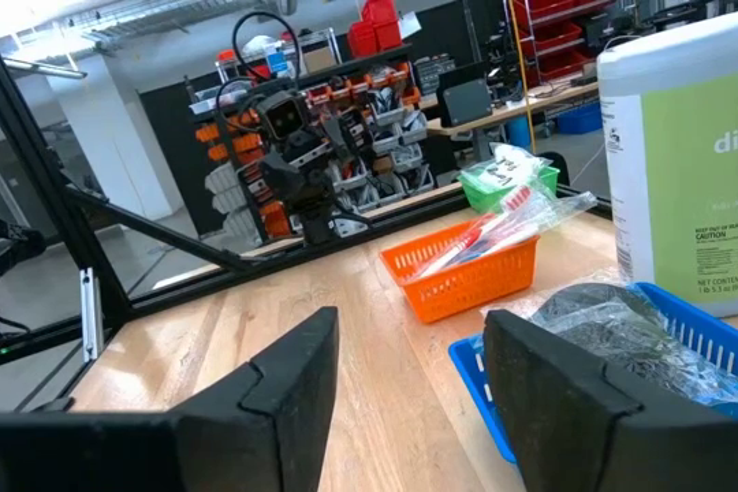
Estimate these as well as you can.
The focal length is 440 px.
how far should the hand go to the side and up or down to be in front of the blue basket at (705, 334)
(in millimetres)
193 mm right, 84 mm down
In the direction the fingers point, how far is the blue basket at (705, 334) ahead of the jaws (millimetres)?
133 mm
